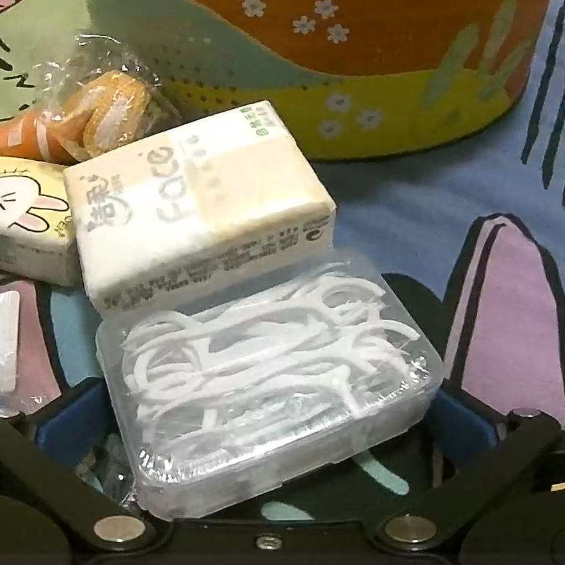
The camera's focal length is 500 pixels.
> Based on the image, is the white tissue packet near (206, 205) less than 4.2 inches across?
yes
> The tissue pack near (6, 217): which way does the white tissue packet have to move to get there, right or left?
left
